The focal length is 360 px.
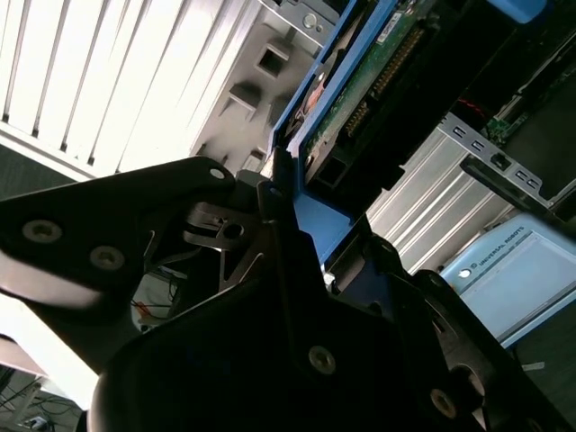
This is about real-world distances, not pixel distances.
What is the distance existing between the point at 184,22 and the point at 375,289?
42.1 cm

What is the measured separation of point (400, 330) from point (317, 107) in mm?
107

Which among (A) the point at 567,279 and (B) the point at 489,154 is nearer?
(B) the point at 489,154

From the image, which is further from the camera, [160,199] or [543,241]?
[543,241]

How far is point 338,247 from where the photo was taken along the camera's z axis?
0.458 feet

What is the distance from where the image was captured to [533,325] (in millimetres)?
618

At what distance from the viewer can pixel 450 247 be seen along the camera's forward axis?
0.565m

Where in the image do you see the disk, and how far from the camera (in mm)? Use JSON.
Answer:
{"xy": [378, 82], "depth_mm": 116}

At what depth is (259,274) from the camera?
9.0 cm

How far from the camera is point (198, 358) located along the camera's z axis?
0.061m

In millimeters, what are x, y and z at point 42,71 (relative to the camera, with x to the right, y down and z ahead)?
(-311, -181, 449)

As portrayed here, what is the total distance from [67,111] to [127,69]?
0.108m

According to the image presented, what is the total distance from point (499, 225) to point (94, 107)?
583 millimetres

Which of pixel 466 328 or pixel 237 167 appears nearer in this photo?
pixel 466 328

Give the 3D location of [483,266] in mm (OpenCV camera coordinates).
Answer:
(297, 80, 534)

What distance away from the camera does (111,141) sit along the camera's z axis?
0.495 m

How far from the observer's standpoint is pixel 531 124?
433mm

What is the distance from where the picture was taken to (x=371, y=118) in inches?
4.75
